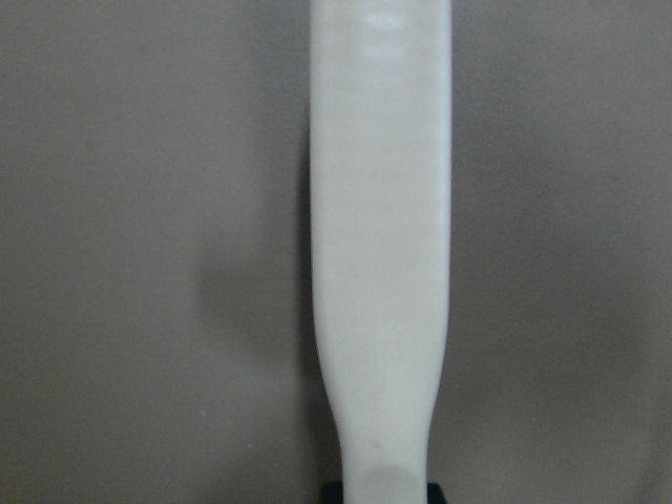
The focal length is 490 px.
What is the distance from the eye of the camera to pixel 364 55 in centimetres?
12.2

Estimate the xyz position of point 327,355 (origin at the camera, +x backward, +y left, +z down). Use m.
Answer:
(-0.128, 0.003, 0.028)

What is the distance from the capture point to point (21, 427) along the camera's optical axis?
22.3cm

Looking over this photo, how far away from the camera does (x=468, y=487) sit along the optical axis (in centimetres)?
22.1

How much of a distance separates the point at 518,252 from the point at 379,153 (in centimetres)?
11.9

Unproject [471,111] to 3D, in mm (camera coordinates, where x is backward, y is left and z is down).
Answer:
(-213, -59, -61)

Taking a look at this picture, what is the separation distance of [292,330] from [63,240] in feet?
0.363

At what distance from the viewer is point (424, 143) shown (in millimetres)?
123

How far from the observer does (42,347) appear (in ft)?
0.726

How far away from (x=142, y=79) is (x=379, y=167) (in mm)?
144

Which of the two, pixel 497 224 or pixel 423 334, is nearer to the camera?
pixel 423 334

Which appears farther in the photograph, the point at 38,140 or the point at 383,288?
the point at 38,140

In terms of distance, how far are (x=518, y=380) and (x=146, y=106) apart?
20.6cm

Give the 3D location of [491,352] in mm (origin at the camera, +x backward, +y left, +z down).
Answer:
(-218, -69, 46)

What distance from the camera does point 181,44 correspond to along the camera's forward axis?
213mm

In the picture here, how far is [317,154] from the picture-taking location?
129 millimetres

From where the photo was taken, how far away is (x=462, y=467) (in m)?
0.220

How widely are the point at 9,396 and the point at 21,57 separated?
154 mm

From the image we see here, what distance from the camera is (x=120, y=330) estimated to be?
0.721 feet

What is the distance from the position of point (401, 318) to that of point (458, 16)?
152 millimetres

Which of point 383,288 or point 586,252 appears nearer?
point 383,288
